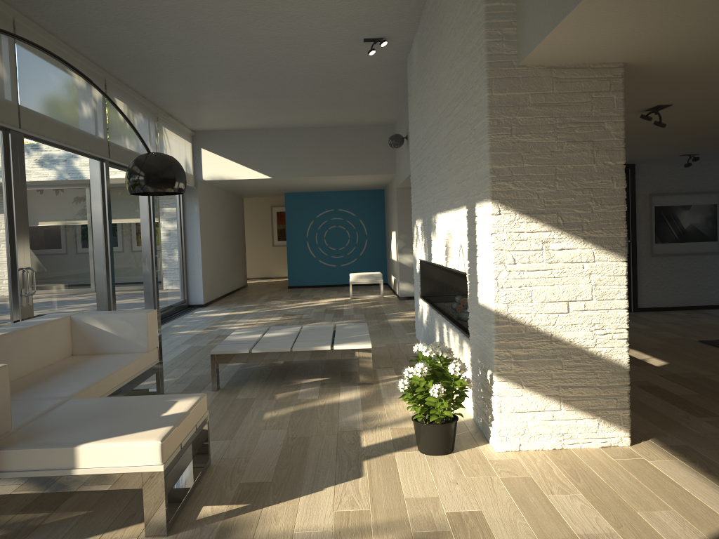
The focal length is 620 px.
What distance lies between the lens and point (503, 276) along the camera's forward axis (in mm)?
3152

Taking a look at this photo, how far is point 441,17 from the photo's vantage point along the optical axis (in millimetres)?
4438

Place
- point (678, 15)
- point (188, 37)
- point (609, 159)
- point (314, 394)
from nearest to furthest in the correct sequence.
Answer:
point (678, 15) < point (609, 159) < point (314, 394) < point (188, 37)

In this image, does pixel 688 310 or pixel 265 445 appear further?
pixel 688 310

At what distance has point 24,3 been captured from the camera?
4.89 m

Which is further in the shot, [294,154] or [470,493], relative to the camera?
[294,154]

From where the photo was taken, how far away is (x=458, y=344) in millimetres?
4204

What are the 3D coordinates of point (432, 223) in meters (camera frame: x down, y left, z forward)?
(-0.32, -0.61, 5.25)

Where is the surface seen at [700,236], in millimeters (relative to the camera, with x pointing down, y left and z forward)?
(-325, -4496, 8211)

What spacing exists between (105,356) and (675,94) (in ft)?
13.5

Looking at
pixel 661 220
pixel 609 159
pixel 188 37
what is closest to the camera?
pixel 609 159

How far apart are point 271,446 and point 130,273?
5.15 m

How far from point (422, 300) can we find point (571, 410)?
3136 millimetres

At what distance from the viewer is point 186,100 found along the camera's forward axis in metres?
8.41

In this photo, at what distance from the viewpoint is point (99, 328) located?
4.34m

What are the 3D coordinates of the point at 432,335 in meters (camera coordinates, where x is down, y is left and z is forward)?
(0.65, -0.65, 5.51)

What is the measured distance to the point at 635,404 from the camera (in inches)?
156

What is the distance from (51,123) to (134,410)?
3.75m

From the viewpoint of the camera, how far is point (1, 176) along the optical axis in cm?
484

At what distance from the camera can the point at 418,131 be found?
19.7 ft

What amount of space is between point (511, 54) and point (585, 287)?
1.23 metres

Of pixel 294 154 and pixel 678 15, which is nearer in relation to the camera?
pixel 678 15

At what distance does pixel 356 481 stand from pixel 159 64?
17.6 ft
